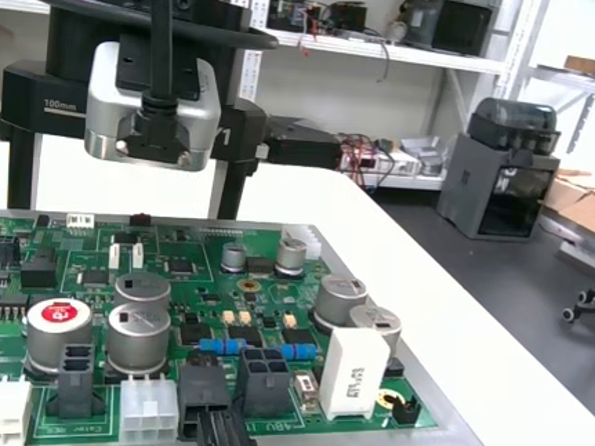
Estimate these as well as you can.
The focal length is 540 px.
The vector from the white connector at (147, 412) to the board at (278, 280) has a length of 10.5 centimeters.
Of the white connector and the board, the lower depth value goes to the white connector.
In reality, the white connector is 1.4 centimeters wide.
